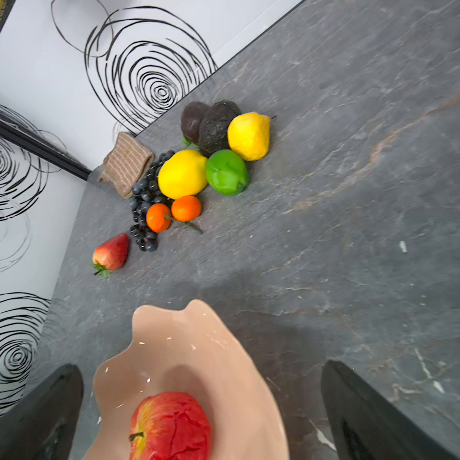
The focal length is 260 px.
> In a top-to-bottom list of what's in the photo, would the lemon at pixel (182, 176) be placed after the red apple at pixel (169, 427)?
no
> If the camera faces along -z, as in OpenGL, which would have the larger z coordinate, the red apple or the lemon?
the red apple
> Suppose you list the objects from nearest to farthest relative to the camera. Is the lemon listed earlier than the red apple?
no
